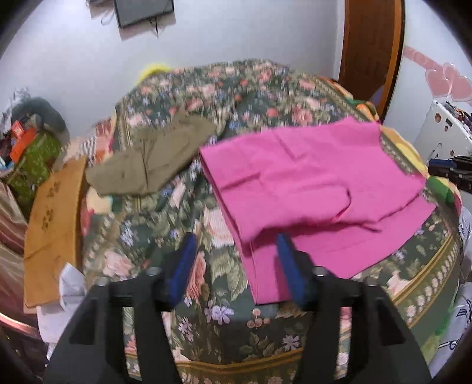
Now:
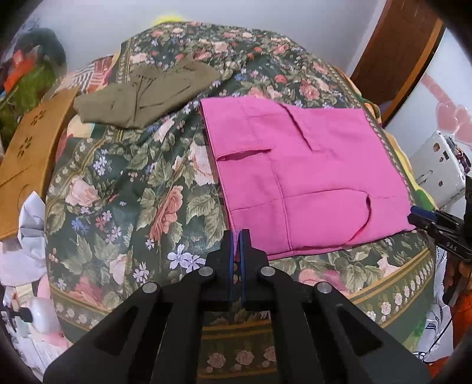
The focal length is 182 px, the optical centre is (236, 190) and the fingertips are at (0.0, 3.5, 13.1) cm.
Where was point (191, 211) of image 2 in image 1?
[214, 272]
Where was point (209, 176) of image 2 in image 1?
[224, 238]
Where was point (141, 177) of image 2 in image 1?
[167, 242]
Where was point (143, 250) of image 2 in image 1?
[183, 307]
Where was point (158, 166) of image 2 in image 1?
[181, 233]
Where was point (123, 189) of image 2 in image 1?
[154, 255]
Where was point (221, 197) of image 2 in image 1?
[238, 256]
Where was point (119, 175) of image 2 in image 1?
[147, 243]
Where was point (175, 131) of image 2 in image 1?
[188, 197]
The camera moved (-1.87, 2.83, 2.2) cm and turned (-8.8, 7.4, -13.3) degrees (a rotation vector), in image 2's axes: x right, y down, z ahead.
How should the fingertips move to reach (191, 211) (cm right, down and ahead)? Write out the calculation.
Match in image 1: (214, 272)
Lens distortion: too large to triangulate
Depth by eye ≈ 13.8 cm
Right of the camera ≈ -3.6 cm
Down from the camera ≈ 1.7 cm
Offset = (right, down, depth) - fingertips = (-3.6, 1.7, 13.8) - (0.0, 3.5, 13.1) = (-3.6, -1.8, 0.7) cm
If I closed now, would that point be between the fingertips? maybe
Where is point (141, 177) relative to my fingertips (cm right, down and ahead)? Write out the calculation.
Match in image 1: (167, 242)
Lens distortion: too large to triangulate
Depth by eye ≈ 23.2 cm
Right of the camera ≈ -13.5 cm
Down from the camera ≈ -1.8 cm
Offset = (right, down, depth) - fingertips = (-13.5, -1.8, 23.2) - (0.0, 3.5, 13.1) = (-13.5, -5.3, 10.1) cm
If I closed now, would that point be between the fingertips? no
